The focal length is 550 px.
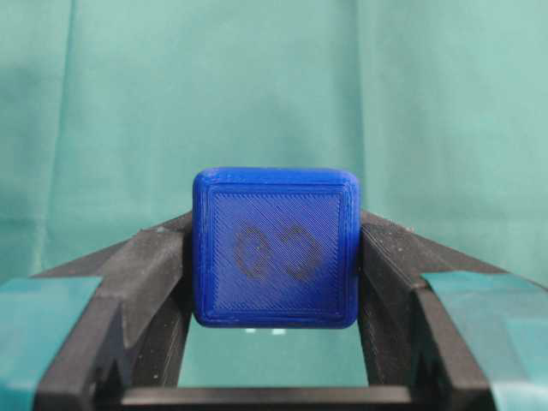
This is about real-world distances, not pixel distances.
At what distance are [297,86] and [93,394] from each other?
37.9 cm

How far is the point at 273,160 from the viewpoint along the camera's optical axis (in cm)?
42.5

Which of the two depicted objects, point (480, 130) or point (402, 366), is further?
point (480, 130)

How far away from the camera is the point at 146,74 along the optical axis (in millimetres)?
441

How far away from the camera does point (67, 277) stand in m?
0.103

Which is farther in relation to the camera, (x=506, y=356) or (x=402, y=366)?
(x=402, y=366)

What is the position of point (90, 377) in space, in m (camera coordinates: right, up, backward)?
(-0.028, -0.028, -0.087)

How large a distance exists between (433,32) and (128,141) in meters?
0.266

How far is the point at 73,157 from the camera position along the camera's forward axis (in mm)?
421

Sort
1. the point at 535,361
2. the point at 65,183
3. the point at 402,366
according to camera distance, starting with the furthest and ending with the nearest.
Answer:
the point at 65,183, the point at 402,366, the point at 535,361

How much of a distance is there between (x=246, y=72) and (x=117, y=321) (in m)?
0.369

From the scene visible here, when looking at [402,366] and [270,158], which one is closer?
[402,366]

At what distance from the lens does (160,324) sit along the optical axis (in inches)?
5.31

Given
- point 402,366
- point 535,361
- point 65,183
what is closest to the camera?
point 535,361

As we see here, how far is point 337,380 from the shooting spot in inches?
15.07

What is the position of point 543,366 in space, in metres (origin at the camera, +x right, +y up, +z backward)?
(0.043, -0.026, -0.084)

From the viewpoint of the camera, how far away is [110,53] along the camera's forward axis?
445 millimetres

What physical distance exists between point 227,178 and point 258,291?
2.9 centimetres

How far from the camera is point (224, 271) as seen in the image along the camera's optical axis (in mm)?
136

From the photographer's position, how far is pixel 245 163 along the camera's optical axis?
42.5cm

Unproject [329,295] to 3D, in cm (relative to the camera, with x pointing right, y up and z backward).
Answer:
(1.6, -2.3, -13.6)

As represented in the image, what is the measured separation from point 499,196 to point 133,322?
0.378m

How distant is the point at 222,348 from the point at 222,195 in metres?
0.274
